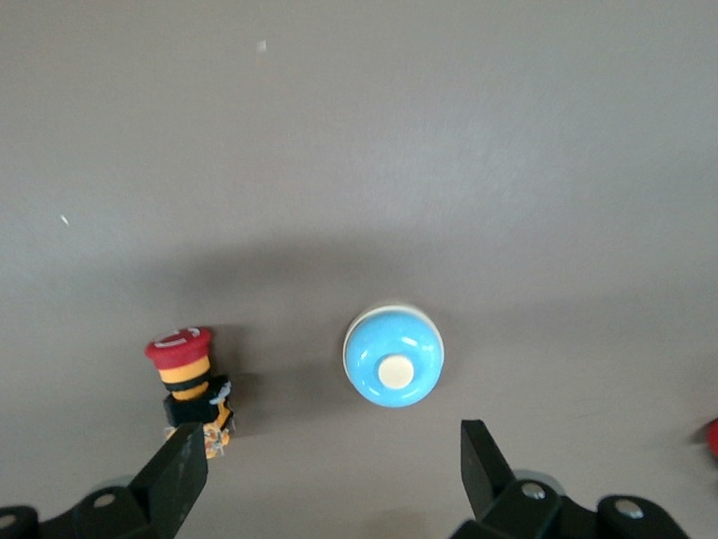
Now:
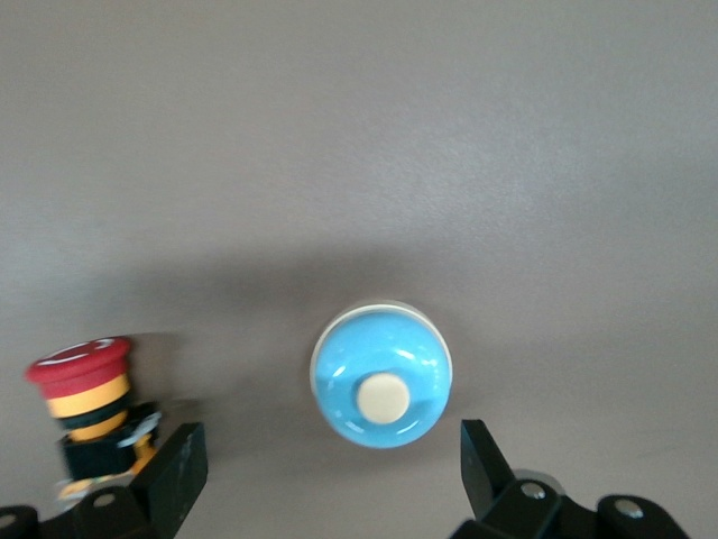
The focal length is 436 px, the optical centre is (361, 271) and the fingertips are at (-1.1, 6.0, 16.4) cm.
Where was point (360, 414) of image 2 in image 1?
[380, 383]
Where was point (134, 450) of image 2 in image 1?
[218, 407]
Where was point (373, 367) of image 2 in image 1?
[388, 351]
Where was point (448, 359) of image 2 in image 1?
[441, 346]
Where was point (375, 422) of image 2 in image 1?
[390, 388]
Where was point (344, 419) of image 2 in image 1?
[368, 386]
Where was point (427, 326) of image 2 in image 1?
[427, 323]
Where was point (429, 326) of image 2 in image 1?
[428, 323]
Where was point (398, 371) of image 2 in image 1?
[406, 353]
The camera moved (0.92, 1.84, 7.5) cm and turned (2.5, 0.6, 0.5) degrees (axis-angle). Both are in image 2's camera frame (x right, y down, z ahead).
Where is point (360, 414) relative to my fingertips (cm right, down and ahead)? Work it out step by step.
In image 1: (380, 383)
Lens distortion: small
With the camera's turn undone = (380, 383) rotated by (-2.5, -0.6, -0.5) degrees = (377, 403)
Shift in x = 377 − 360 = 17 px
Pixels from centre = 377 − 361 = 16 px
Depth = (focal length × move right − pixels from centre × move ahead) ÷ shift = (436 × 0.92 − 16 × 7.5) ÷ 17 = (401.12 − 120) ÷ 17 = 281.12 ÷ 17 = 16.5 cm
Right of the camera = (x − centre x) × depth ÷ focal length = (360 − 361) × 16.5 ÷ 436 = 0.0 cm
Down from the camera = (y − centre y) × depth ÷ focal length = (414 − 271) × 16.5 ÷ 436 = 5.4 cm
Offset = (right, down, depth) − fingertips = (0.0, 5.4, 16.5) − (-1.1, 6.0, 16.4) = (1.1, -0.6, 0.1) cm
Would closing now pinch that exact spot? yes
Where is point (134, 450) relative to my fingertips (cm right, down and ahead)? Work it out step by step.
In image 1: (218, 407)
Lens distortion: small
With the camera's turn undone = (218, 407) rotated by (-2.5, -0.6, -0.5) degrees = (212, 430)
Shift in x = 212 − 134 = 78 px
Pixels from centre = 212 − 361 = -149 px
Depth = (focal length × move right − pixels from centre × move ahead) ÷ shift = (436 × 0.92 − (-149) × 7.5) ÷ 78 = (401.12 − (-1117.5)) ÷ 78 = 1518.62 ÷ 78 = 19.5 cm
Right of the camera ≈ -10.3 cm
Down from the camera ≈ 8.1 cm
Offset = (right, down, depth) − fingertips = (-10.3, 8.1, 19.5) − (-1.1, 6.0, 16.4) = (-9.2, 2.1, 3.1) cm
Would closing now pinch that exact spot? no
